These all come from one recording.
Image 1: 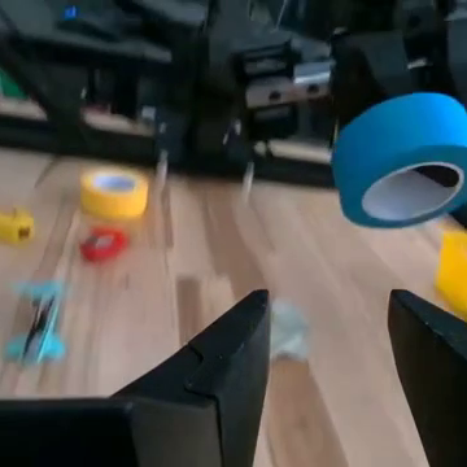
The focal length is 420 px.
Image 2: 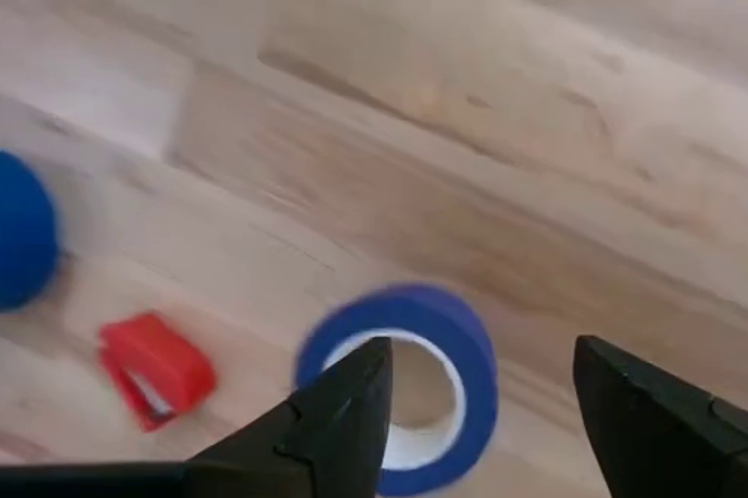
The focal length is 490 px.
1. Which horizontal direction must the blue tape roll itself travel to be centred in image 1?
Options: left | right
left
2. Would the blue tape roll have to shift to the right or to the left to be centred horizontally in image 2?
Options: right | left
right
